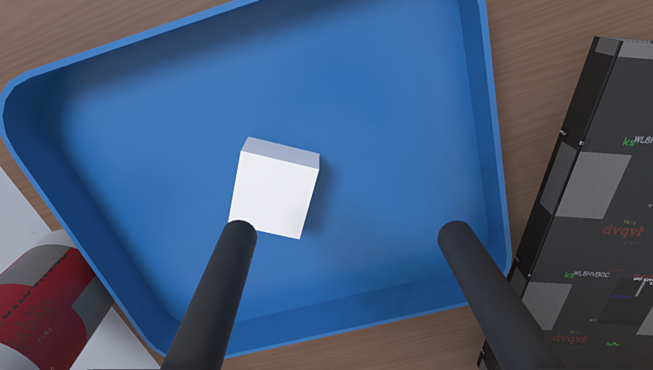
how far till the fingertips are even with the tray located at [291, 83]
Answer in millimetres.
68 millimetres
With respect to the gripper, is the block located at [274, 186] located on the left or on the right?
Left
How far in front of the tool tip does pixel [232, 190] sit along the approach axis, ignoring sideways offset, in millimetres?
71 millimetres
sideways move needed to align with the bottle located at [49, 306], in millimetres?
Left 134 millimetres
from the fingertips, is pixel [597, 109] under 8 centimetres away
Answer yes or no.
No
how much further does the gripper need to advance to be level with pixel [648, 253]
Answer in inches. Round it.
2 inches
